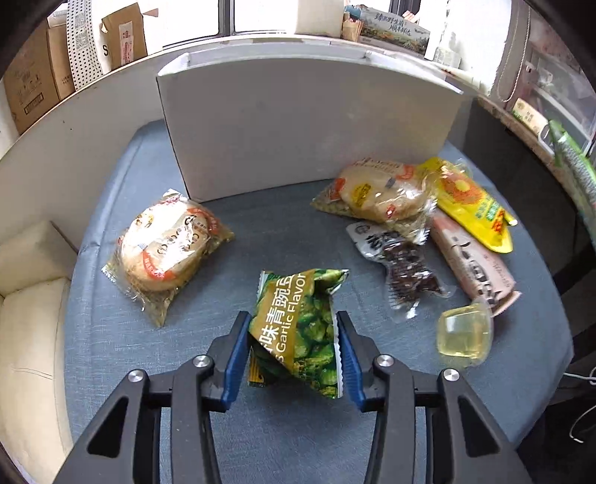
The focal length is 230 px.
Q: Work out how far the spot at x=200, y=183 is from the spot at x=184, y=146. Measure in inches. Just the number.
A: 1.5
Q: I want to know how far the spot at x=327, y=394 is from the camera. Measure in inches. Just the number.
A: 3.4
Q: Depth reading at the spot at x=265, y=211? Measure in inches. Just the number.
A: 7.5
